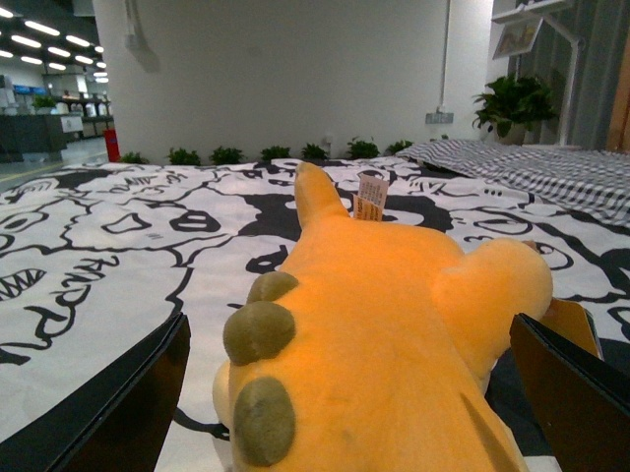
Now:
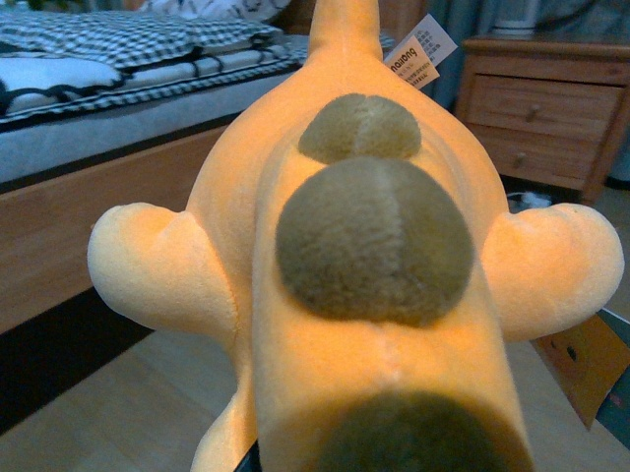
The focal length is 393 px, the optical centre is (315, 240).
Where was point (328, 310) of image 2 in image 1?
moved
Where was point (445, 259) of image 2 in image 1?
moved
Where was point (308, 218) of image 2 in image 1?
moved
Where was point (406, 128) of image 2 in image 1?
moved
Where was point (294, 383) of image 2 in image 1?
moved
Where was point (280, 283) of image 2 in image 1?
moved
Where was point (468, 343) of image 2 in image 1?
moved
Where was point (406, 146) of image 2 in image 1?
moved
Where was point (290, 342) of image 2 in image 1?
moved
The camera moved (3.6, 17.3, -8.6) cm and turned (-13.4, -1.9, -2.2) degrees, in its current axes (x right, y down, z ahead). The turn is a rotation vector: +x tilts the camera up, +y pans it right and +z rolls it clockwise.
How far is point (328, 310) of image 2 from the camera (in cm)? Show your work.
Same point in image 1: it moved, so can't triangulate
Estimated depth ~ 5.5 cm
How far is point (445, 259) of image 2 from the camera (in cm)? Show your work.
Same point in image 1: it moved, so can't triangulate
Estimated depth ~ 5.5 cm
